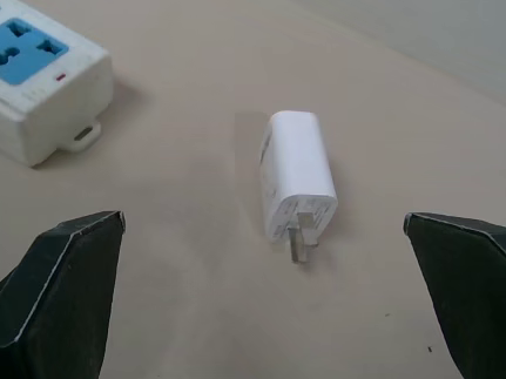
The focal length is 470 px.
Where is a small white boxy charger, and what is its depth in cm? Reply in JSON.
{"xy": [298, 195], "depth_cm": 18.1}
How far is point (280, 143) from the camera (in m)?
0.198
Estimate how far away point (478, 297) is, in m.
0.077
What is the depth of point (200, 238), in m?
0.205
